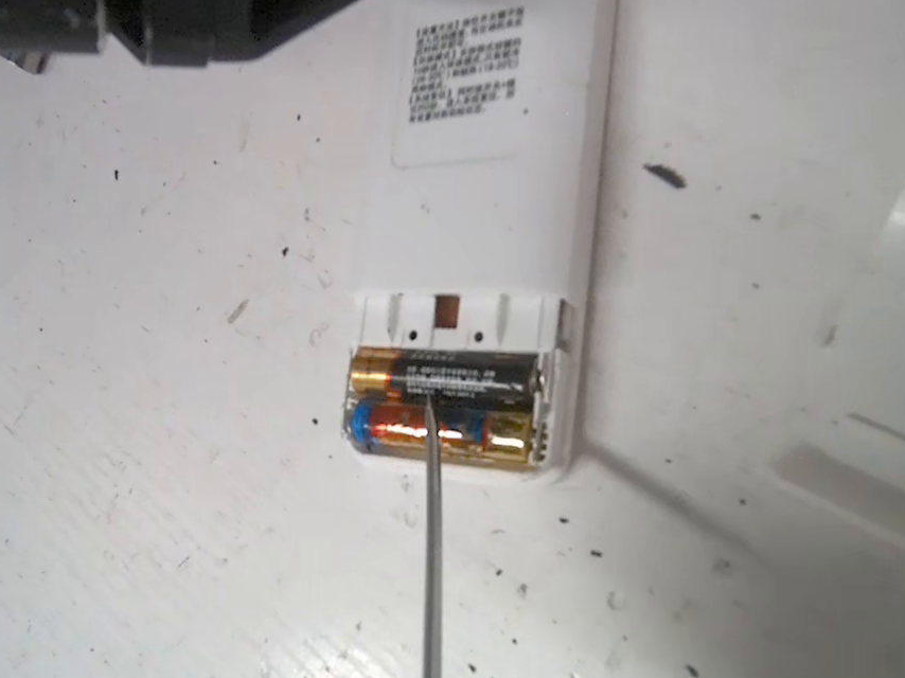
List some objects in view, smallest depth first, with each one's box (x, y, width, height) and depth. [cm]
- AA battery: [349, 347, 193, 65], 14.5 cm
- AA battery: [345, 399, 194, 71], 14.6 cm

